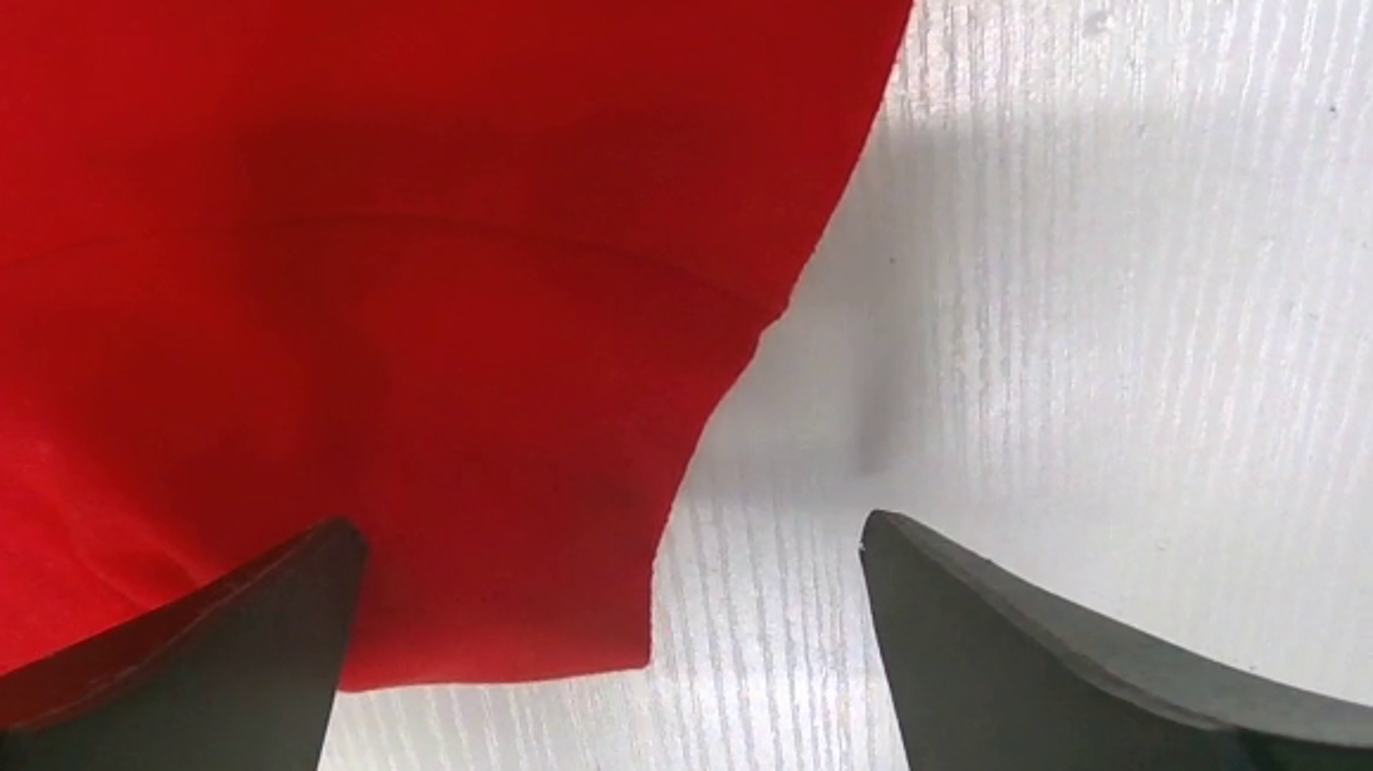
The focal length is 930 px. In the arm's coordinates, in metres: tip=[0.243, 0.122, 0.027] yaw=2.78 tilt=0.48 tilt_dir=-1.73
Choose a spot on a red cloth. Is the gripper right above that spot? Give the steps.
Red cloth: at (385, 188)
Going straight down, the gripper lands at: (611, 522)
Offset right in the image ≈ -0.033 m
Offset up in the image ≈ 0.054 m
Image right, in the arm's axes = (cos(yaw), sin(yaw)) = (cos(2.78), sin(2.78)) = (-0.935, 0.354)
Image up, in the arm's axes = (-sin(yaw), cos(yaw)) = (-0.354, -0.935)
Move = offset right × image right + offset up × image up = -0.033 × (-0.935, 0.354) + 0.054 × (-0.354, -0.935) = (0.012, -0.062) m
Goal = tip + move = (0.243, 0.122) + (0.012, -0.062) = (0.255, 0.060) m
Length of the move = √(0.012² + (-0.062)²) = 0.063 m
Lined up (within 0.02 m)? 0.063 ≥ 0.02, so no
